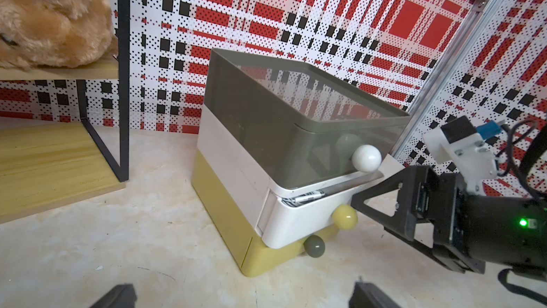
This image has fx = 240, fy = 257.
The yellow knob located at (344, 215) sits 11.3 in from the camera.
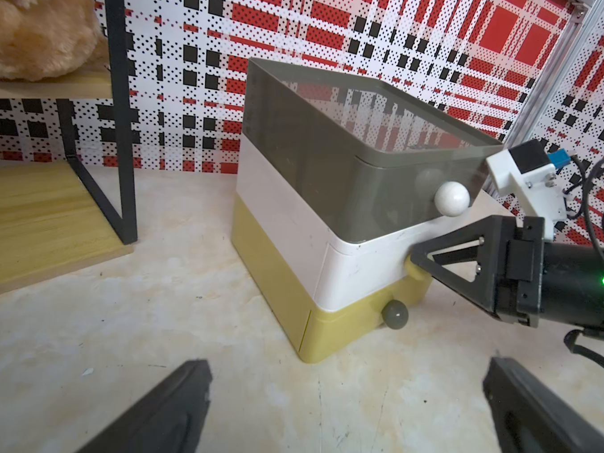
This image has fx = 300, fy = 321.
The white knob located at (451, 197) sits 9.8 in from the camera.
